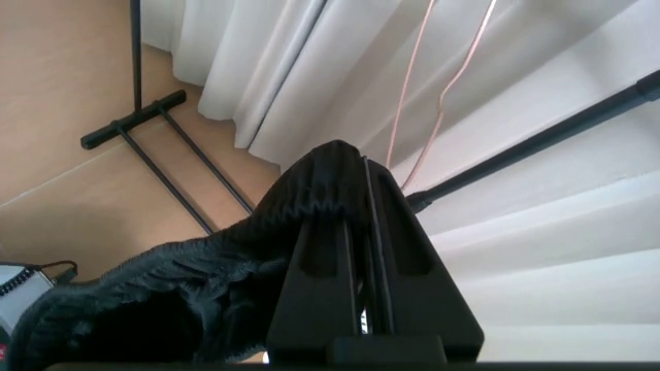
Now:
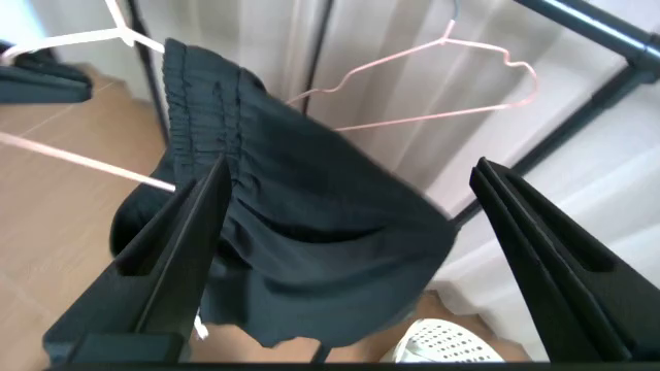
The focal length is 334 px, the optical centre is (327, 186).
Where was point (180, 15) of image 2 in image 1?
out of view
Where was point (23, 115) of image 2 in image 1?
out of view
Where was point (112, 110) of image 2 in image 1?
out of view
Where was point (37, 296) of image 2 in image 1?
out of view
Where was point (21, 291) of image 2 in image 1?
out of view
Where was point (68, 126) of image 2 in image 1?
out of view
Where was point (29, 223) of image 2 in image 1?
out of view
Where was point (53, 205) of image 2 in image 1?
out of view
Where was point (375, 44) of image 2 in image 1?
out of view
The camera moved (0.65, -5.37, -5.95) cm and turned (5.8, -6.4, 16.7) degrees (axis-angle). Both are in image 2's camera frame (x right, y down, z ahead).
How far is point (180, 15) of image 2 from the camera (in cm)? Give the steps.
Same point in image 1: out of view, so can't triangulate
Depth by eye ≈ 80.9 cm
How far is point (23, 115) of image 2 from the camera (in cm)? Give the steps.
Same point in image 1: out of view, so can't triangulate
Depth by eye ≈ 138.2 cm
